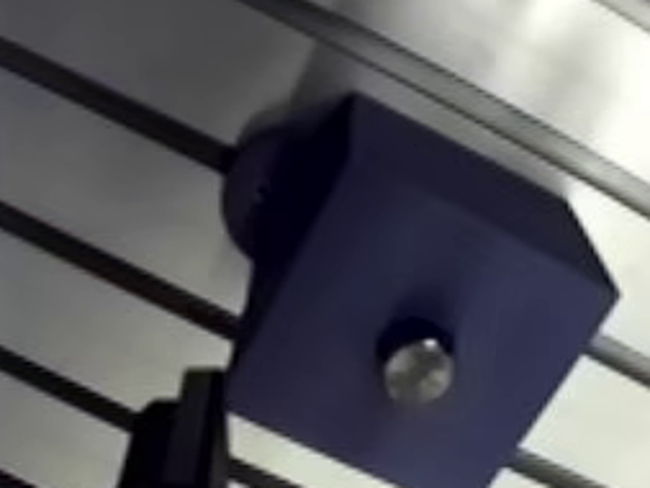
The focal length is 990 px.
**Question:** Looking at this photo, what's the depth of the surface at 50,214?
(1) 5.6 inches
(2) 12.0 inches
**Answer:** 2

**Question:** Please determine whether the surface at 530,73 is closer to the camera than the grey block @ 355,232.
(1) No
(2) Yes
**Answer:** 1

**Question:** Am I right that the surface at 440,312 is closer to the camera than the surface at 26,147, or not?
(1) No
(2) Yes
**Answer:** 2

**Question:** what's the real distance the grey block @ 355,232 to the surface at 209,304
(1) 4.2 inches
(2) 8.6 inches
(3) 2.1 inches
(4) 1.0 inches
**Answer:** 1

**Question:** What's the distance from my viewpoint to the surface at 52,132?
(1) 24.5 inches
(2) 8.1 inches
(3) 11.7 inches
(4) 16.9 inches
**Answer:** 3

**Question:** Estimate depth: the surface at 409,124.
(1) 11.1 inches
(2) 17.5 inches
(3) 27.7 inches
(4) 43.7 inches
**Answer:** 1

